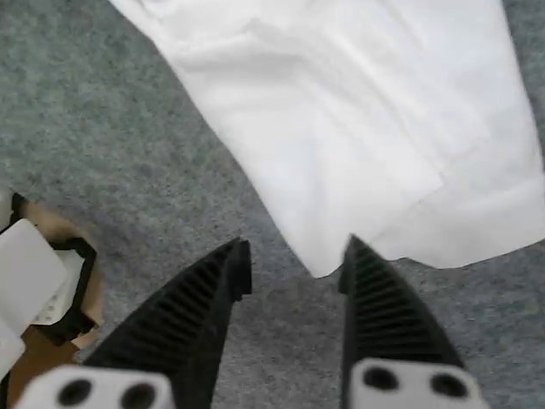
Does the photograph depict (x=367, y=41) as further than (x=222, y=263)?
Yes

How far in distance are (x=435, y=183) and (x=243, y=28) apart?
0.375 feet

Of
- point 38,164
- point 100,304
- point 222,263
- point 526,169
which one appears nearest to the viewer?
point 222,263

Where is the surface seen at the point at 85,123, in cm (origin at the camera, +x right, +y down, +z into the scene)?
(-9.3, -4.0, 19.6)

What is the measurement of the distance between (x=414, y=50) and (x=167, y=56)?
0.350 feet

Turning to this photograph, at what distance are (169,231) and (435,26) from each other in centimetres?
16.5

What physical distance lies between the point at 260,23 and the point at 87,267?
17.4cm

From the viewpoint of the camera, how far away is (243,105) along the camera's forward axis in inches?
7.23

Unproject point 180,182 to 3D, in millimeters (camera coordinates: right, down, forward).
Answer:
(-49, -12, 208)

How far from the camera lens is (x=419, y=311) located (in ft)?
0.314

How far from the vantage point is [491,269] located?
0.700 feet

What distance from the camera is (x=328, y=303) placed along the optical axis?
0.783ft

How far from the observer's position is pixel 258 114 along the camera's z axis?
18.5 centimetres

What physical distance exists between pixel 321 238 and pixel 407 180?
0.054 meters

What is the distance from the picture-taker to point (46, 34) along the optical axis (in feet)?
0.579

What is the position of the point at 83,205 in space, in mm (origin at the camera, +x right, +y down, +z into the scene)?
(-106, 1, 221)

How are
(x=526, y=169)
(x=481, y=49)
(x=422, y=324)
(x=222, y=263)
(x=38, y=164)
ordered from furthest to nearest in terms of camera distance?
(x=38, y=164) > (x=526, y=169) > (x=481, y=49) > (x=222, y=263) > (x=422, y=324)

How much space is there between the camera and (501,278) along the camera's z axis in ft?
0.708

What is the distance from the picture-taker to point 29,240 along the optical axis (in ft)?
0.664

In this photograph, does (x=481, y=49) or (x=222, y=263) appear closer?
(x=222, y=263)

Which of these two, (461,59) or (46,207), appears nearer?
(461,59)

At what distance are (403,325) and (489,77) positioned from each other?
12.6cm

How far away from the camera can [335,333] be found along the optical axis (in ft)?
0.821
